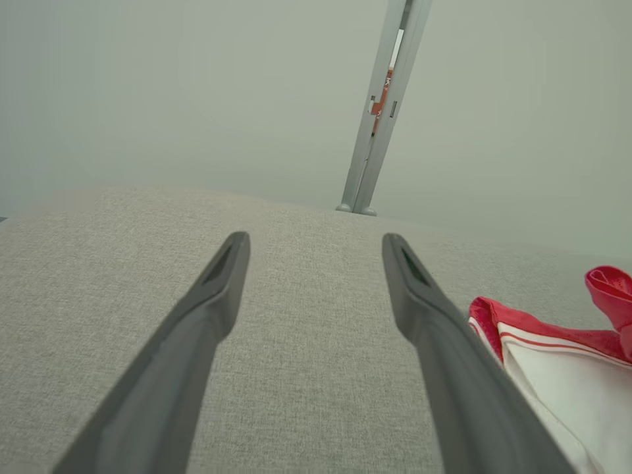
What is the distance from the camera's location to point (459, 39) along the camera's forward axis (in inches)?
25.33

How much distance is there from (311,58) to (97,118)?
0.487 meters

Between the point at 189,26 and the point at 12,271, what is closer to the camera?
the point at 12,271

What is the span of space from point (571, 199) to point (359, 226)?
0.733 metres

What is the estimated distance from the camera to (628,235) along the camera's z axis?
0.909 m

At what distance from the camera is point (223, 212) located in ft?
1.326

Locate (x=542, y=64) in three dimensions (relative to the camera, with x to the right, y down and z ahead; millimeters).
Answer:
(489, -373, 676)

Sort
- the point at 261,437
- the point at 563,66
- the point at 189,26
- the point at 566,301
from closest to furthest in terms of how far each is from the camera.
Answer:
the point at 261,437, the point at 566,301, the point at 189,26, the point at 563,66

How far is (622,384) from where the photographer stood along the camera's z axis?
25.3cm

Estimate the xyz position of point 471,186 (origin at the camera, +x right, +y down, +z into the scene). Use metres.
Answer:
(0.388, -0.128, 0.810)

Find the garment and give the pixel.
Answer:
(575, 381)

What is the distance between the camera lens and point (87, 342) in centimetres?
22.0

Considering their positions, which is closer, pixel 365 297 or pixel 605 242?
pixel 365 297

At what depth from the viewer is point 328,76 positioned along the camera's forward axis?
665 mm

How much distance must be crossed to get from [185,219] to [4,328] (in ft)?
0.635

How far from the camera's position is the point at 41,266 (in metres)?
0.273

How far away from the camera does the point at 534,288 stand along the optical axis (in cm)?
38.0
